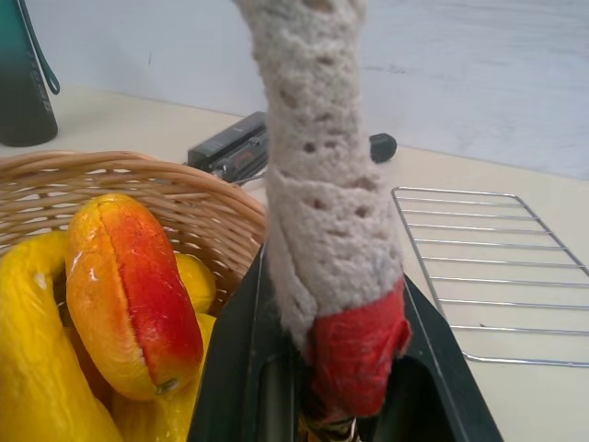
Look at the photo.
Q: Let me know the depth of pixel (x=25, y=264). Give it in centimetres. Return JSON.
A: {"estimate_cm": 16.0}
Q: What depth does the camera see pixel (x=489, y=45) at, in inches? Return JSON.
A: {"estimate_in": 18.4}
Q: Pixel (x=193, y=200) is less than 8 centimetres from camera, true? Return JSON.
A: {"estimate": false}
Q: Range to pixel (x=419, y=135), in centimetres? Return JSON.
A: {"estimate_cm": 54.6}
